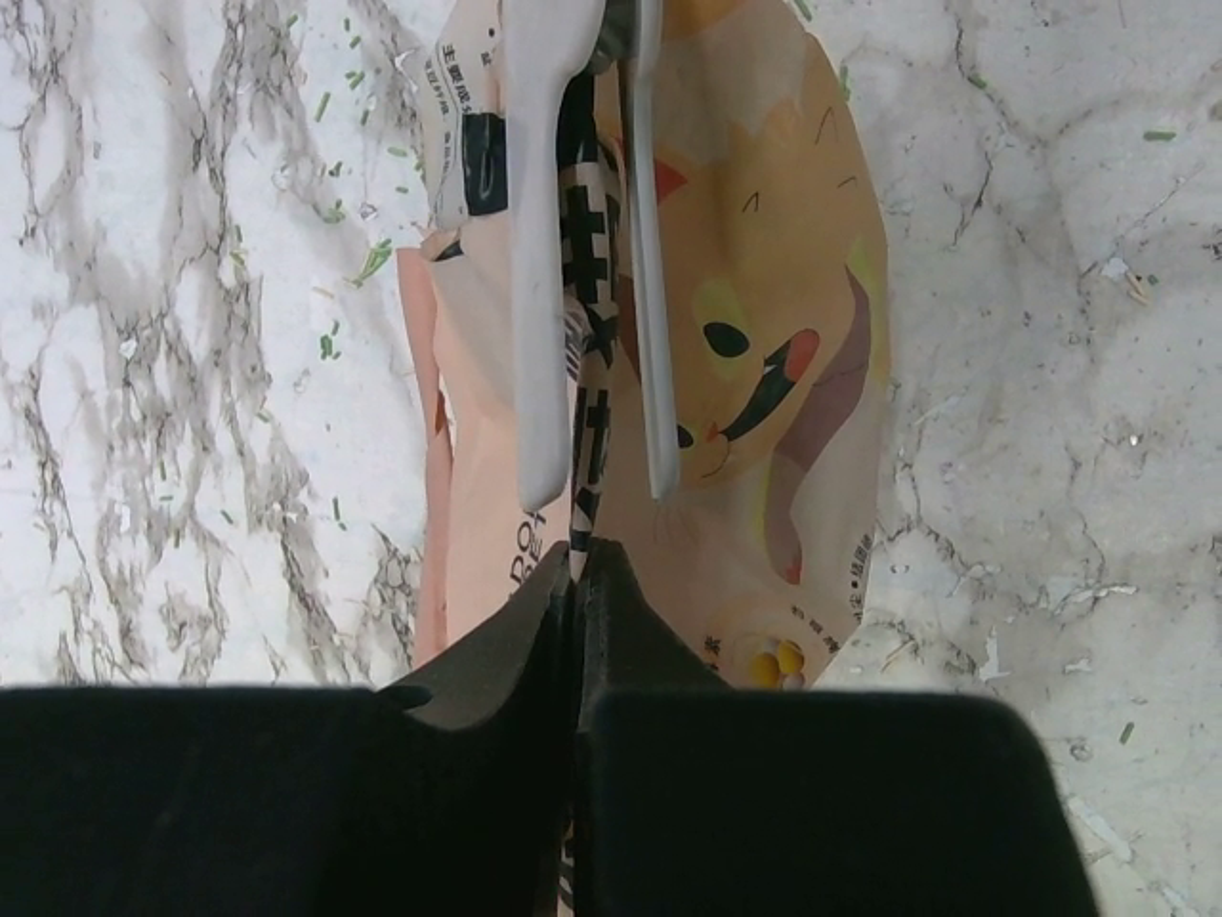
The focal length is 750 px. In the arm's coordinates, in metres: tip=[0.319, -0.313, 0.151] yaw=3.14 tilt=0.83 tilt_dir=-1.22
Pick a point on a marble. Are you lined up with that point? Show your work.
Marble: at (214, 491)
Going straight down, the gripper lands at: (723, 482)
Gap right in the image ~ -0.243 m
Gap up in the image ~ -0.013 m
Image right, in the arm's axes = (cos(yaw), sin(yaw)) = (cos(3.14), sin(3.14)) = (-1.000, 0.002)
Image up, in the arm's axes = (-sin(yaw), cos(yaw)) = (-0.002, -1.000)
Move = gap right * image right + gap up * image up = -0.243 * (-1.000, 0.002) + (-0.013) * (-0.002, -1.000) = (0.243, 0.013) m
Target = tip + move = (0.319, -0.313) + (0.243, 0.013) = (0.562, -0.300) m
Length of the move = sqrt(0.243**2 + 0.013**2) = 0.243 m
Lined up (within 0.02 m)? 0.243 >= 0.02, so no
